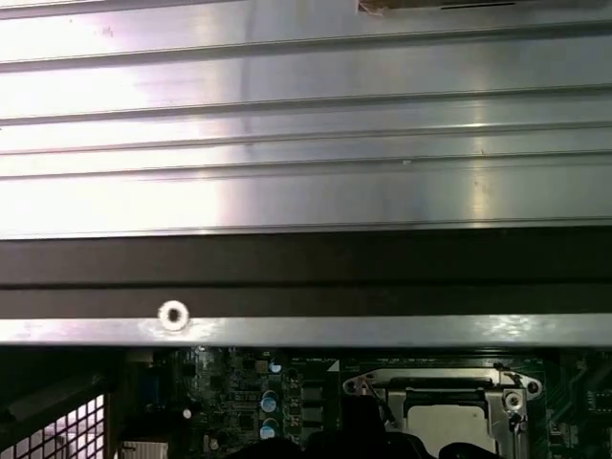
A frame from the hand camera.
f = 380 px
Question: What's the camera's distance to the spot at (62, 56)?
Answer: I'd estimate 250 mm.

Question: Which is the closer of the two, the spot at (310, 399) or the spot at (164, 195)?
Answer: The spot at (310, 399) is the nearer one.

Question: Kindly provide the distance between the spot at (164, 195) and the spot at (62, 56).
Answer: About 114 mm.

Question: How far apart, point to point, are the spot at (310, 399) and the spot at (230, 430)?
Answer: About 47 mm apart.

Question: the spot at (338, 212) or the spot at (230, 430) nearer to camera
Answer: The nearer one is the spot at (230, 430).

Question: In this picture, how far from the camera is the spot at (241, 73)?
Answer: I'd say 242 mm.

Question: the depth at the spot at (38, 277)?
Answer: 66 mm from the camera.

